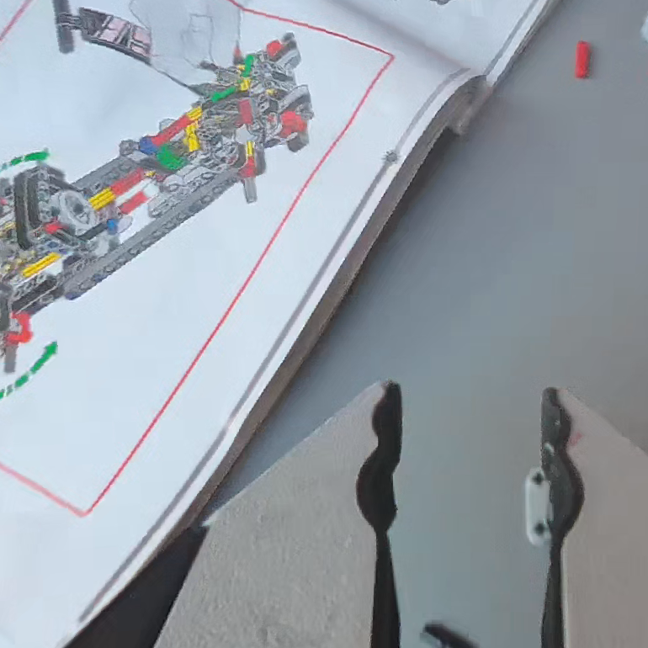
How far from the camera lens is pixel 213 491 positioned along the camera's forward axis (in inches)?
8.72

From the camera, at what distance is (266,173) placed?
255 millimetres

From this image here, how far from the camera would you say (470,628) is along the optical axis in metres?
0.189

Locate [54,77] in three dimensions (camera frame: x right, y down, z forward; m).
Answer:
(-0.090, -0.082, 0.294)

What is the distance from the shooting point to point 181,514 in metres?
0.206

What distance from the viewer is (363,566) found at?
0.274ft

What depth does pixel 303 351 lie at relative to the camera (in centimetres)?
23.6

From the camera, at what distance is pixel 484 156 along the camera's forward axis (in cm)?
26.7

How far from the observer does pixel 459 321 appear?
23.7 cm

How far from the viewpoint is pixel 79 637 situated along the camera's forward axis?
0.263ft
